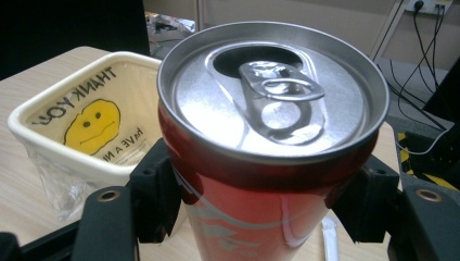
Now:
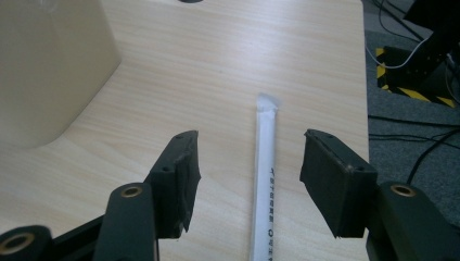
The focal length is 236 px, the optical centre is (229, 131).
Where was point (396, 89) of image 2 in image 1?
[422, 175]
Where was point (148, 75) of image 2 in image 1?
hidden
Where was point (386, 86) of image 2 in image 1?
[411, 171]
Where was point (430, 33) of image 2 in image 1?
[451, 124]
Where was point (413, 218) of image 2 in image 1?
on the gripper
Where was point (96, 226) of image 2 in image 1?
on the gripper
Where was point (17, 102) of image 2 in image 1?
hidden
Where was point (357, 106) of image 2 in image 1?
hidden
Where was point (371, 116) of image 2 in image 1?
hidden
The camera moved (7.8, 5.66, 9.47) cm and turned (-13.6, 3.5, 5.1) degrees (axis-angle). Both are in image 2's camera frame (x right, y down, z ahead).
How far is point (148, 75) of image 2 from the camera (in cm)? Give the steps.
Match in image 1: hidden, so can't triangulate
Depth by eye ≈ 25.5 cm
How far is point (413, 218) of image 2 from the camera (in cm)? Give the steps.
Match in image 1: it moves with the camera, so can't triangulate
Depth by eye ≈ 5.6 cm
